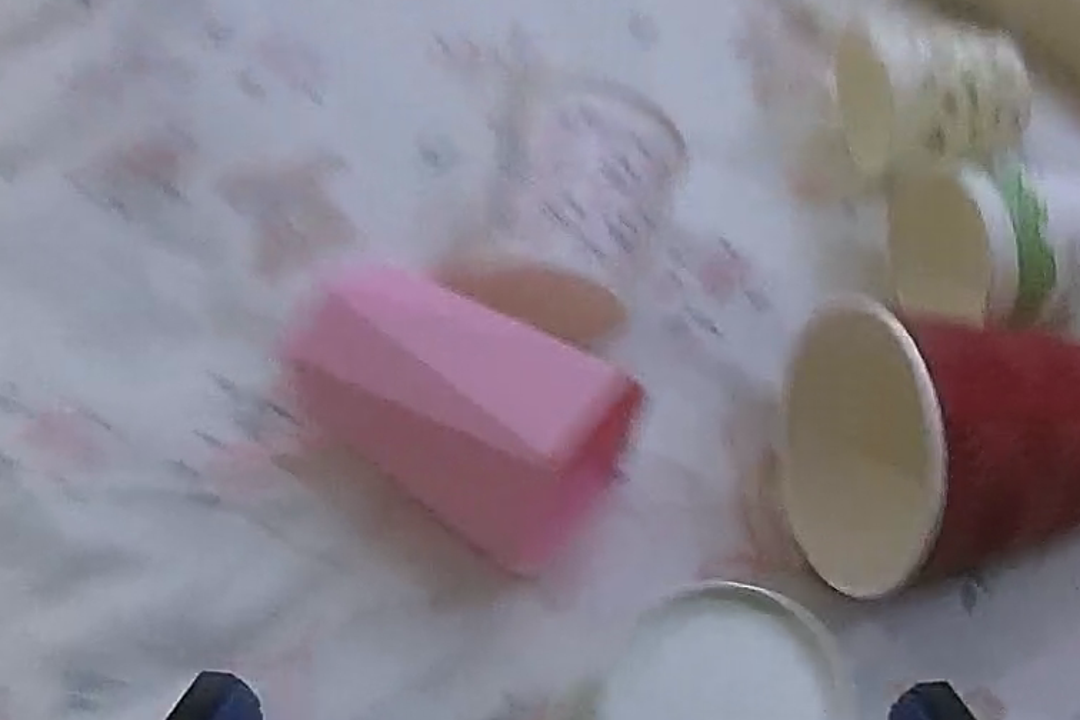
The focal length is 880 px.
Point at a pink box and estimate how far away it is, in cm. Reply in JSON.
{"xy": [506, 429], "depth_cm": 22.2}
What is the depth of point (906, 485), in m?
0.226
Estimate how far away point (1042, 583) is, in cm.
27.1
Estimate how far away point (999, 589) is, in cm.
27.0
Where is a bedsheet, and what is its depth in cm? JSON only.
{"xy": [227, 47], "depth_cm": 36.8}
